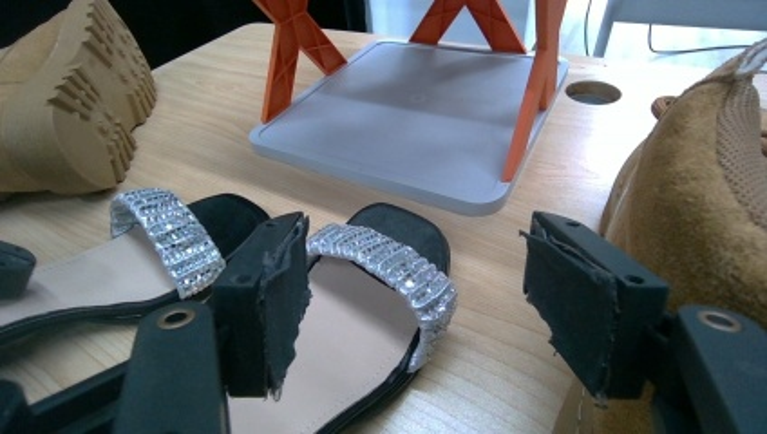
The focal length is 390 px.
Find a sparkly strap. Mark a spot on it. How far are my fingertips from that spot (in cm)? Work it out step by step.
Where the fingertips would meet: at (413, 239), depth ≈ 11.2 cm
Sparkly strap: at (389, 259), depth ≈ 19.3 cm
Forward = object depth - fingertip depth = 19.3 - 11.2 = 8.1 cm
Right of the fingertips ≈ -0.5 cm
Down from the fingertips ≈ 1.5 cm
Straight-line distance = √(forward² + right² + down²) = √(8.1² + (-0.5)² + 1.5²) = 8.3 cm
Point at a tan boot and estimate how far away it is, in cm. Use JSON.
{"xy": [78, 94], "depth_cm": 32.2}
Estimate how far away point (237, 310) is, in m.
0.069
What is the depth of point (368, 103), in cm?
39.1
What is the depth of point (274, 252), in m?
0.083
